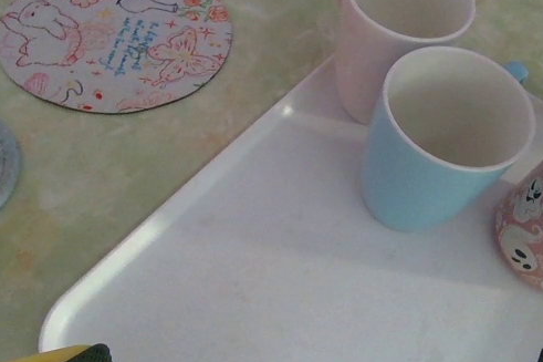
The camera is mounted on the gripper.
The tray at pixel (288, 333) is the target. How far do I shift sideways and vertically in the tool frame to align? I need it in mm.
Move 21 millimetres left and 125 millimetres down.

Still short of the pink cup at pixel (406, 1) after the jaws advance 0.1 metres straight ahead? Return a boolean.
true

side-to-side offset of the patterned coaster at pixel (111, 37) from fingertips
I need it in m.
About 0.175 metres left, I think.

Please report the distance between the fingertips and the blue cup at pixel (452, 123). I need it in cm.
22.2 centimetres from the fingertips.

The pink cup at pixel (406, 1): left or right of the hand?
Going by the photo, right.

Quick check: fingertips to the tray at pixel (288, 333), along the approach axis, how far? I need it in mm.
Around 124 millimetres forward.

